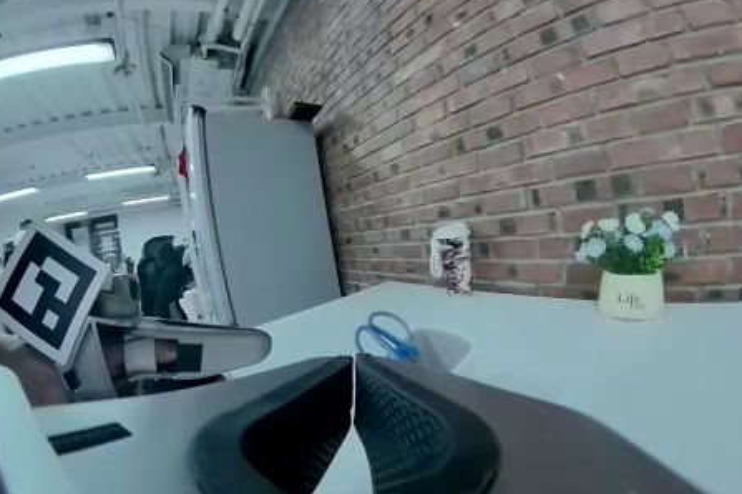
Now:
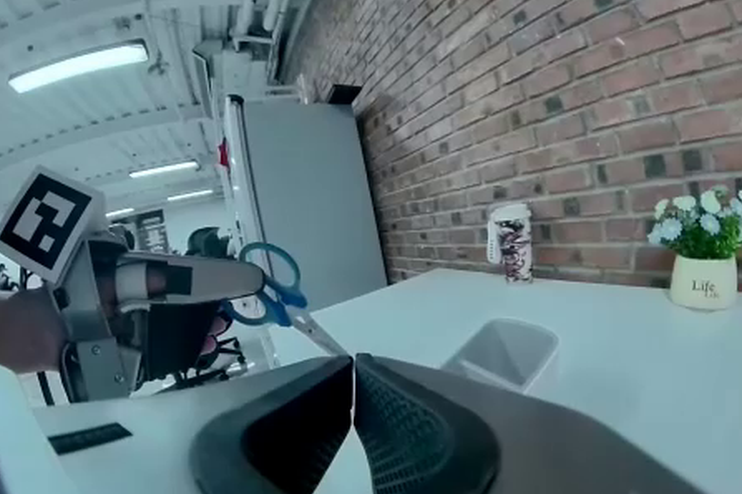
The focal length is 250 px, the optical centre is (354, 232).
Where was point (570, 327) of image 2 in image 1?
[500, 335]
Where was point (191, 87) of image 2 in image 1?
[155, 90]
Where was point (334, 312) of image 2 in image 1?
[292, 322]
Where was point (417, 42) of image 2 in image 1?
[376, 67]
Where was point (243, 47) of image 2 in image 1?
[210, 54]
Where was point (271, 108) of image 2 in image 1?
[233, 121]
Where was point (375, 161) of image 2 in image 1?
[332, 177]
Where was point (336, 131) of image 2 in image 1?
[295, 147]
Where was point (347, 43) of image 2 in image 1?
[312, 61]
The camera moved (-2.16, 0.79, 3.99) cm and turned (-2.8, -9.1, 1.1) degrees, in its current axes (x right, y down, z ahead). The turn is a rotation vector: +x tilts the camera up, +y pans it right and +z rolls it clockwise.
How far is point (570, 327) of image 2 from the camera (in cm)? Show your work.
Match in image 1: (500, 335)
Lens distortion: too large to triangulate
Depth: about 31.4 cm
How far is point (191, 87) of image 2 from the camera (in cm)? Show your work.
Match in image 1: (155, 90)
Lens distortion: too large to triangulate
Depth: about 239.4 cm
